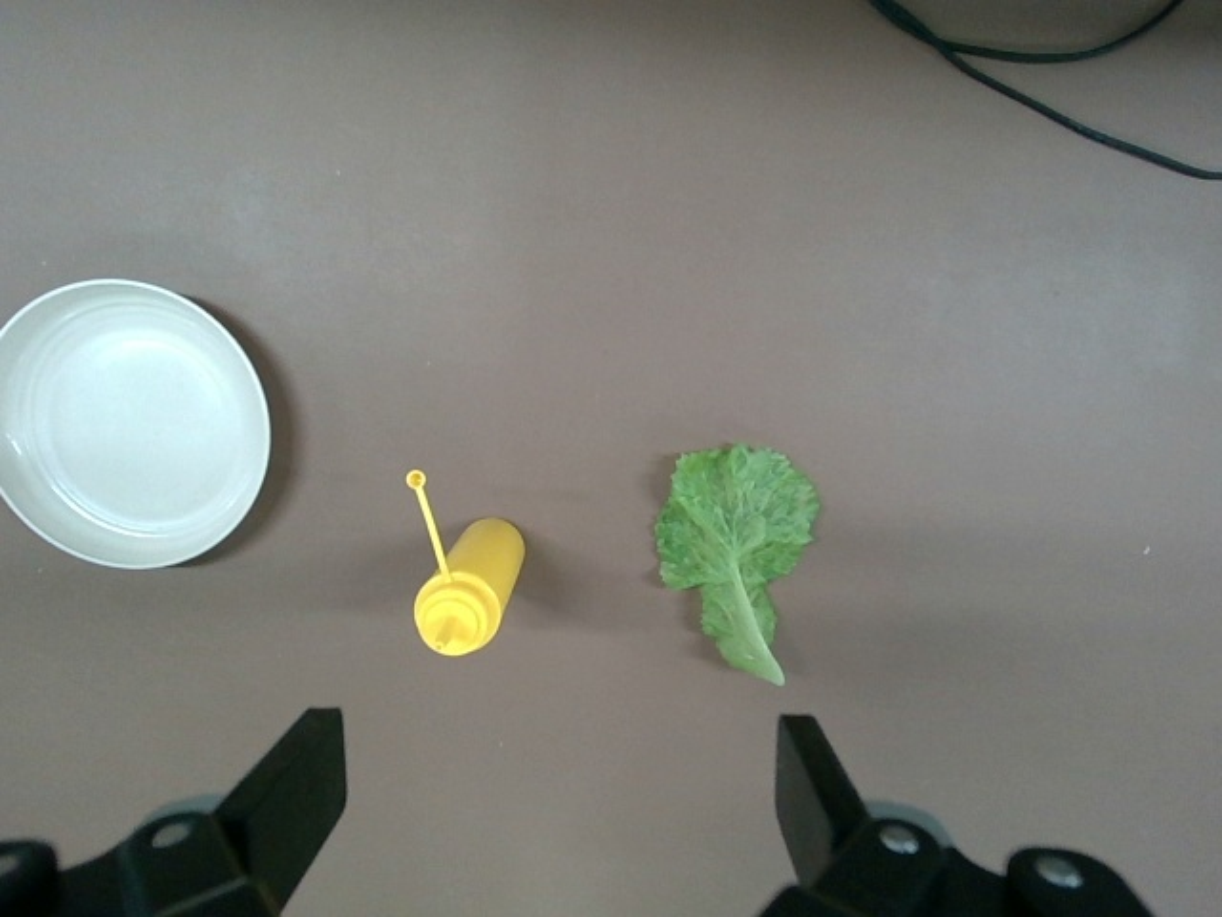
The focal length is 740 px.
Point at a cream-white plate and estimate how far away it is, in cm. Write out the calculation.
Position in the image: (134, 405)
Endpoints: (135, 281), (135, 568)
Apparent size = 568 - 281 = 287 px
True size ~ 20.0 cm
Distance from the camera = focal length * true size / apparent size = 740 * 20.0 / 287 = 51.6 cm
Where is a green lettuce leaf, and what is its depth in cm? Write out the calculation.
Position in the image: (736, 520)
Endpoints: (713, 638), (751, 447)
Apparent size = sqrt((751 - 713)**2 + (638 - 447)**2) = 195 px
True size ~ 14.1 cm
Distance from the camera = focal length * true size / apparent size = 740 * 14.1 / 195 = 53.5 cm
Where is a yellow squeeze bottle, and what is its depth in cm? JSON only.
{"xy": [464, 597], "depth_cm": 39.3}
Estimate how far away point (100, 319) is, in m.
0.506
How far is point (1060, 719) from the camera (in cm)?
57.0
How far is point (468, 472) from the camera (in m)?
0.535
